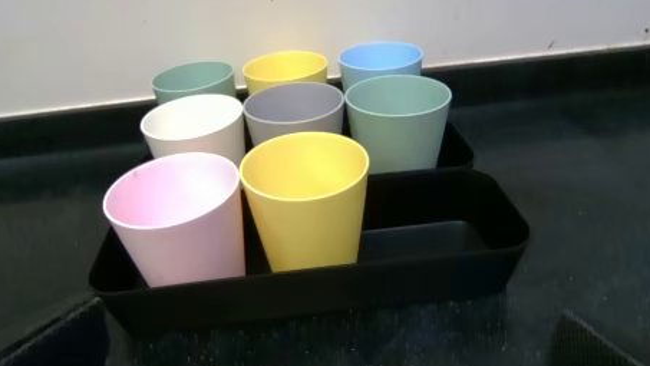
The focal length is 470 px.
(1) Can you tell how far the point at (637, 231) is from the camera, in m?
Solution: About 0.327 m
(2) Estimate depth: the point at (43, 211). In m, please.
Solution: About 0.388 m
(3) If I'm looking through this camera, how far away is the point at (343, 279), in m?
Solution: About 0.257 m
